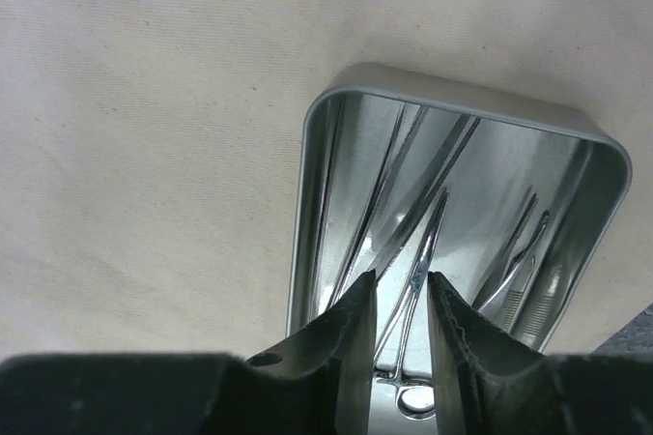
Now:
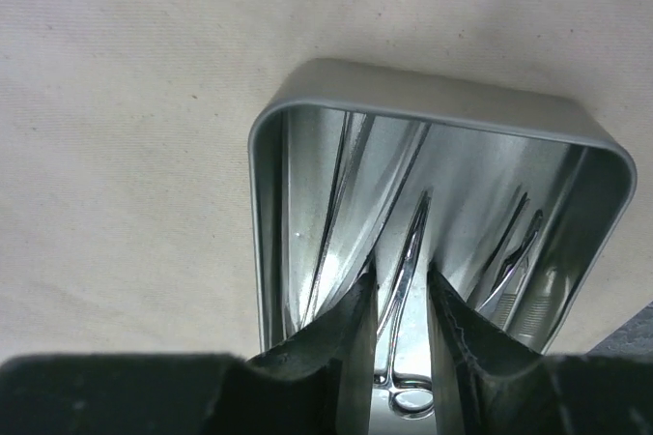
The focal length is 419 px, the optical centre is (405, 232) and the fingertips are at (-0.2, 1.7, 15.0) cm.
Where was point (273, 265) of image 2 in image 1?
[307, 252]
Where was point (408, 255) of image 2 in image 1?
[425, 249]
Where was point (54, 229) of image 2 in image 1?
[111, 203]
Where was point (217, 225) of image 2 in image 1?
[256, 208]
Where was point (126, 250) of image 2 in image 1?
[170, 227]
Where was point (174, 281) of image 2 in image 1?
[208, 261]
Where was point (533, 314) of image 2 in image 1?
[537, 313]
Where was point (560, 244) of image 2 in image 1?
[564, 243]
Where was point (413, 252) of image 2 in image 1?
[429, 246]
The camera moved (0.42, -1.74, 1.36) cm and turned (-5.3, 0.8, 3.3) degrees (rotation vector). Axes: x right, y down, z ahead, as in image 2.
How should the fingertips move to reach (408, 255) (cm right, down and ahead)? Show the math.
Same point in image 1: (425, 249)
Lens distortion: small
With the camera's turn undone = (425, 249) rotated by (5.3, -0.8, -3.3) degrees = (419, 209)
Parallax in y = 209 - 255 = -46 px
Pixels from centre = 209 - 232 = -23 px
Depth = (focal length * move down - pixels from centre * move ahead) / parallax = (419 * (-1.74) - (-23) * 1.36) / (-46) = (-729.06 - (-31.28)) / (-46) = -697.78 / (-46) = 15.2 cm
Right of the camera = (x - centre x) * depth / focal length = (408 - 405) * 15.2 / 419 = 0.1 cm
Down from the camera = (y - centre y) * depth / focal length = (255 - 232) * 15.2 / 419 = 0.8 cm
Offset = (right, down, depth) - fingertips = (0.1, 0.8, 15.2) - (-0.2, 1.7, 15.0) = (0.3, -0.9, 0.2) cm
Would the fingertips close on that exact spot? maybe
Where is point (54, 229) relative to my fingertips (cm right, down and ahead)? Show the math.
Same point in image 1: (111, 203)
Lens distortion: small
With the camera's turn undone = (111, 203) rotated by (5.3, -0.8, -3.3) degrees = (97, 181)
Parallax in y = 181 - 229 = -48 px
Pixels from centre = 181 - 232 = -51 px
Depth = (focal length * move down - pixels from centre * move ahead) / parallax = (419 * (-1.74) - (-51) * 1.36) / (-48) = (-729.06 - (-69.36)) / (-48) = -659.7 / (-48) = 13.7 cm
Right of the camera = (x - centre x) * depth / focal length = (54 - 405) * 13.7 / 419 = -11.5 cm
Down from the camera = (y - centre y) * depth / focal length = (229 - 232) * 13.7 / 419 = -0.1 cm
Offset = (right, down, depth) - fingertips = (-11.5, -0.1, 13.7) - (-0.2, 1.7, 15.0) = (-11.3, -1.8, -1.3) cm
Would the fingertips close on that exact spot? no
